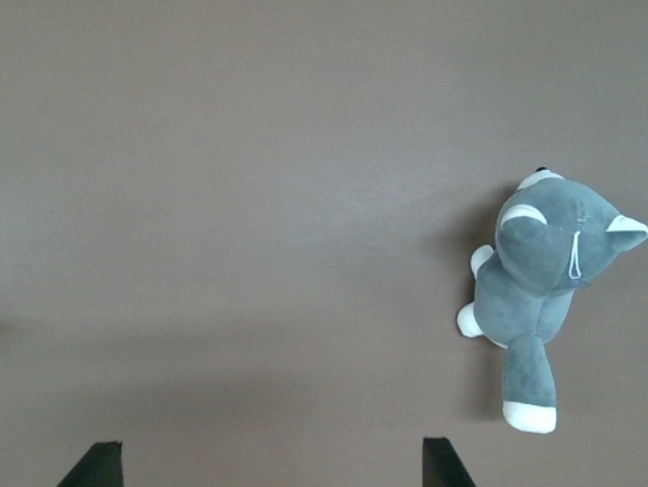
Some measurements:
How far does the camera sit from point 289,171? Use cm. around 62.0 centimetres
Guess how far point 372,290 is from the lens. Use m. around 0.623 metres
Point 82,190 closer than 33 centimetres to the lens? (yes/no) no
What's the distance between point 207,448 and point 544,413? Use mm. around 389 millimetres
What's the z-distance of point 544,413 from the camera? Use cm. around 51.3 centimetres
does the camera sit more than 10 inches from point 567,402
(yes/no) yes
